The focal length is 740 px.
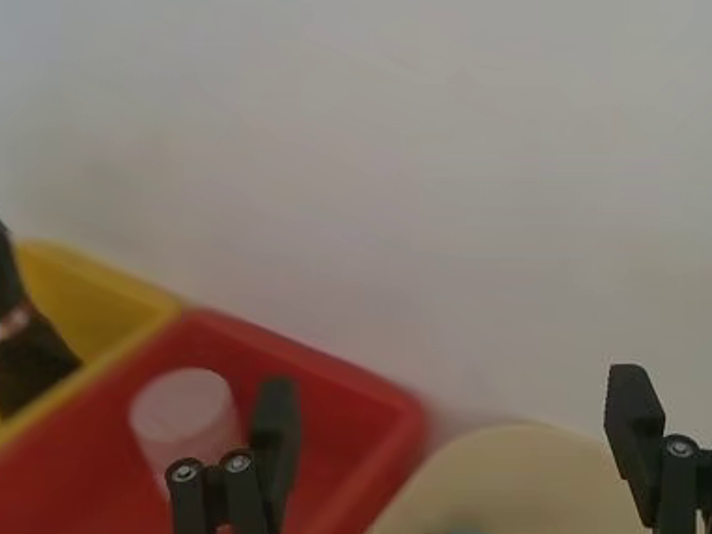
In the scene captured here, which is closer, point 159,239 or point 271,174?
point 271,174

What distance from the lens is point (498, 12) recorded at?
10.11 inches

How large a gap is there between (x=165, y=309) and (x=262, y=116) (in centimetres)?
17.1

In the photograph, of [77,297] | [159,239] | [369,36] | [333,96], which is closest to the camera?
[369,36]

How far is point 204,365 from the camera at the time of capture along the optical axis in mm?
476

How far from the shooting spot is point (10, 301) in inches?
17.26

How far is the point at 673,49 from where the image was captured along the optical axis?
0.743 ft

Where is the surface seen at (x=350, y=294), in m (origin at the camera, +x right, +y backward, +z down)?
(-0.002, -0.395, 0.014)

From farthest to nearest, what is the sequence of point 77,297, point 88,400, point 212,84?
point 77,297 → point 88,400 → point 212,84

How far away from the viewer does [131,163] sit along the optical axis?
0.459 meters

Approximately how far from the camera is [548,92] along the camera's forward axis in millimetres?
262

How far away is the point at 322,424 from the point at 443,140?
204mm

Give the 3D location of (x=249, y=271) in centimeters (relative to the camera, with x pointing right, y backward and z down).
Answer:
(-6.2, -44.1, 0.2)

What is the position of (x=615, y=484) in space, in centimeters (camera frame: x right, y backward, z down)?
(12.2, -33.9, 10.2)

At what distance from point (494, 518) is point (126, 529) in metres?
0.204

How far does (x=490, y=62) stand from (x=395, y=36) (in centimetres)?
4.3

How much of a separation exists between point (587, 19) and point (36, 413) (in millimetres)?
344

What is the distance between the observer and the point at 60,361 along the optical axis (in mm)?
478

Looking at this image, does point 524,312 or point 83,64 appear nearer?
point 524,312

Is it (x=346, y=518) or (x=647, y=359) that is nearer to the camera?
(x=647, y=359)

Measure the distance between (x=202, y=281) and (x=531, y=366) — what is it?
0.224 meters

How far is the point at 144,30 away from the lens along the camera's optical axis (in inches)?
15.17

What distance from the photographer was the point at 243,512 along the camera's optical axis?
0.470 feet
